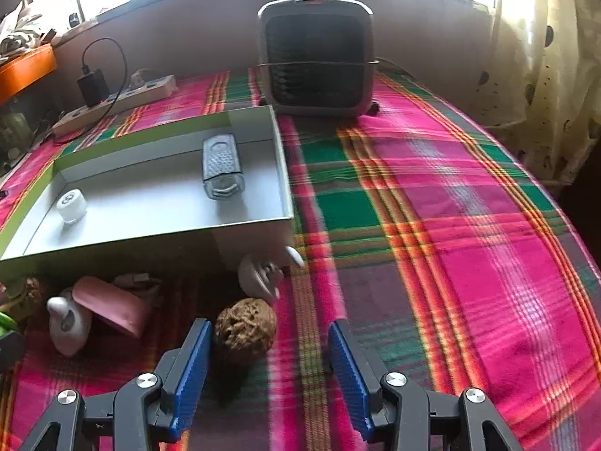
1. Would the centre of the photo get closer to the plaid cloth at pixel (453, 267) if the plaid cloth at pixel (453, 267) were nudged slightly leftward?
Yes
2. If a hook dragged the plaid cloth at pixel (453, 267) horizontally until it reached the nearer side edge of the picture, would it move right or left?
Right
